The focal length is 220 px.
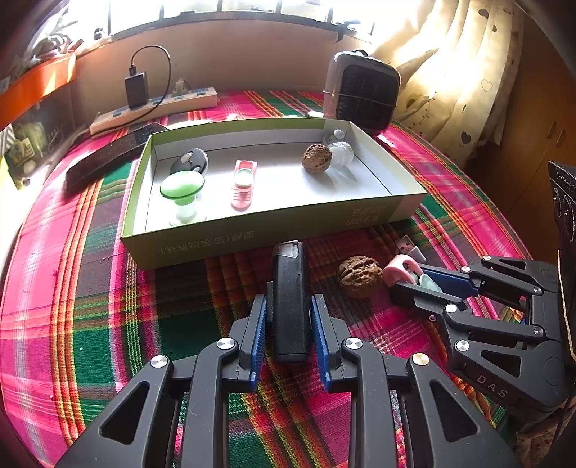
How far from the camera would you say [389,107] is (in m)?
0.272

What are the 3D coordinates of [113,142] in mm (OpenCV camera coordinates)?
(-248, -143, 215)

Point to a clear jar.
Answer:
[342,153]

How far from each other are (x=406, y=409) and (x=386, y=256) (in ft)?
0.417

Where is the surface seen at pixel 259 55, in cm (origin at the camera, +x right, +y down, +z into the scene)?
(-7.2, -45.2, 38.6)

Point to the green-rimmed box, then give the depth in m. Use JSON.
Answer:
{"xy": [224, 239], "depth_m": 0.130}

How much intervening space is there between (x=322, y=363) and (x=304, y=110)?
1.358 feet

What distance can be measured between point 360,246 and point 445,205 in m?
0.170

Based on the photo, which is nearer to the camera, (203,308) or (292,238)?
(203,308)

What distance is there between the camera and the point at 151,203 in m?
0.162

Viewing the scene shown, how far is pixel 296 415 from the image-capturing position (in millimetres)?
91

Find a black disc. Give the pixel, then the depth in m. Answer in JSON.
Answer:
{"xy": [190, 162], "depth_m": 0.173}

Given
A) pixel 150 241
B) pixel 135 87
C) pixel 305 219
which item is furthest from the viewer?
pixel 135 87

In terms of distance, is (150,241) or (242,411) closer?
(242,411)

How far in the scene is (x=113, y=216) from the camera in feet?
0.499

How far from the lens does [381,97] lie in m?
0.259

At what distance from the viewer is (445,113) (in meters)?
0.512

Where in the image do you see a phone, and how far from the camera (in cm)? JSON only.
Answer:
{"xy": [112, 154], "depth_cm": 19.5}

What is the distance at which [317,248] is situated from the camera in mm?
160

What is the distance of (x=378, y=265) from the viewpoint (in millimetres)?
133

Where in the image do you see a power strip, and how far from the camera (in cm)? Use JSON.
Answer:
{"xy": [155, 113], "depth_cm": 28.8}

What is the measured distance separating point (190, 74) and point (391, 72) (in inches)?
17.03
